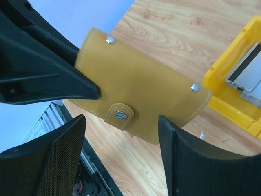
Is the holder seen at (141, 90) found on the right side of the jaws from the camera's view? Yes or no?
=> yes
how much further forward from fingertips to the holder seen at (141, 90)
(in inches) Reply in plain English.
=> In the gripper's forward direction, the gap from the tips to the holder seen at (141, 90) measures 0.5 in.
